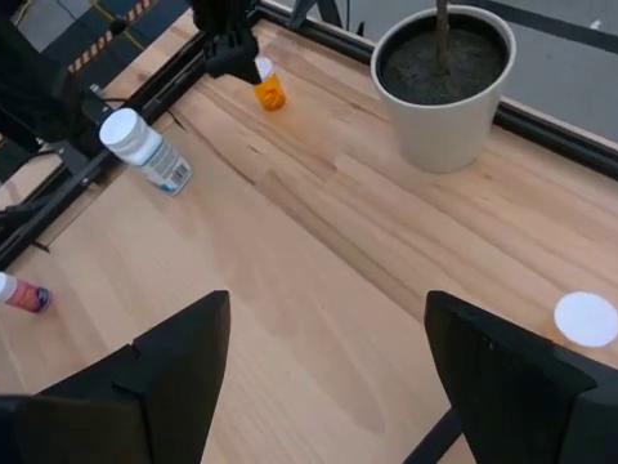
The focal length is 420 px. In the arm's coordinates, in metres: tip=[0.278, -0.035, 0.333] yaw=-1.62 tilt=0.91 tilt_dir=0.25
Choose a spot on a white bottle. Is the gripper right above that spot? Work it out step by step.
White bottle: at (137, 143)
Going straight down, the gripper lands at: (415, 397)
Offset right in the image: about -0.200 m
Offset up in the image: about 0.207 m
Image right, in the arm's axes = (cos(yaw), sin(yaw)) = (cos(-1.62), sin(-1.62)) = (-0.049, -0.999)
Image up, in the arm's axes = (-sin(yaw), cos(yaw)) = (0.999, -0.049)
Move = offset right * image right + offset up * image up = -0.200 * (-0.049, -0.999) + 0.207 * (0.999, -0.049) = (0.217, 0.190) m
Goal = tip + move = (0.278, -0.035) + (0.217, 0.190) = (0.495, 0.155) m
Length of the move = sqrt(0.217^2 + 0.190^2) = 0.288 m
Lined up (within 0.02 m)? 0.288 >= 0.02, so no
